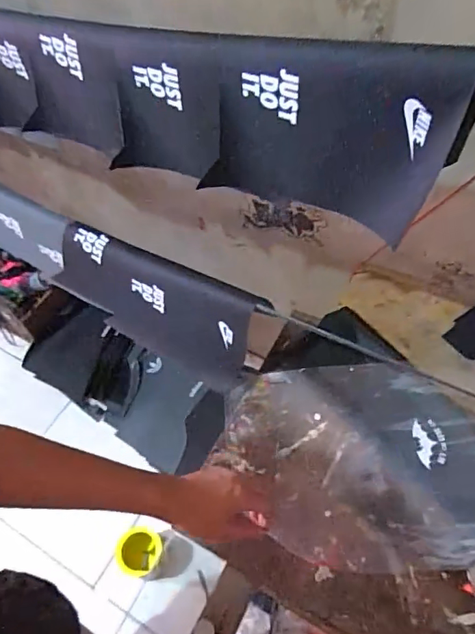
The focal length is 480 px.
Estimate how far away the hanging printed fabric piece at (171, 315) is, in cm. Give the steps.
Endpoints: (53, 276), (245, 356)
Actual size ≈ 35.6 cm
Apparent size = √((245 − 53)² + (356 − 276)²) = 208 px
Depth = focal length × actual size / apparent size = 480 × 35.6 / 208 = 82.2 cm
